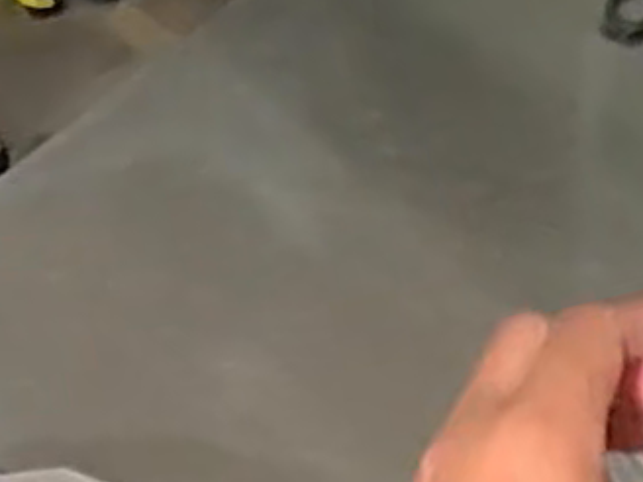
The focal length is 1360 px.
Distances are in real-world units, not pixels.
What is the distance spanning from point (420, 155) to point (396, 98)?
37mm

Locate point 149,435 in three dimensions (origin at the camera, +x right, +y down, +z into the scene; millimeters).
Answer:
(-73, 83, 577)

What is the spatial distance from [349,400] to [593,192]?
0.151 metres

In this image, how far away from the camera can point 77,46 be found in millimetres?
1181

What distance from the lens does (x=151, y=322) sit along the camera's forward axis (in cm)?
60.8

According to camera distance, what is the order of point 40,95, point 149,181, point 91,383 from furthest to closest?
point 40,95 > point 149,181 > point 91,383

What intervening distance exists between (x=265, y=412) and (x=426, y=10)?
24.6 centimetres

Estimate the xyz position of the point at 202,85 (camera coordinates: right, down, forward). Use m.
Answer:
(-0.060, -0.078, 0.681)

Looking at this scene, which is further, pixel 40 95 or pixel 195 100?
pixel 40 95

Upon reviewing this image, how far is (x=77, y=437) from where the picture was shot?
567 mm

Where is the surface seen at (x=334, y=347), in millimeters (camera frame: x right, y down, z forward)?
(6, 48, 607)

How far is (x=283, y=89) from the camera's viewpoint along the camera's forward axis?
681 mm

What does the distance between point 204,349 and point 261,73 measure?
0.520ft

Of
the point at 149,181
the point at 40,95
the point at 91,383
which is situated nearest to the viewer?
the point at 91,383

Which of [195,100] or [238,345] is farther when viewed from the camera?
[195,100]

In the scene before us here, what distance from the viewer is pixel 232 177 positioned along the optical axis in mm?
653

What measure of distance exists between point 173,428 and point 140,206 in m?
0.115

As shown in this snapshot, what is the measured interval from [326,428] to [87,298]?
123 mm

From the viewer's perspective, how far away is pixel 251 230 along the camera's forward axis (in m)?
0.639

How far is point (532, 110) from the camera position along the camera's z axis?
666 millimetres

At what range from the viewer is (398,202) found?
2.110ft

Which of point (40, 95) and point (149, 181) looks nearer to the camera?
point (149, 181)

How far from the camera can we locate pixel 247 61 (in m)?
0.692
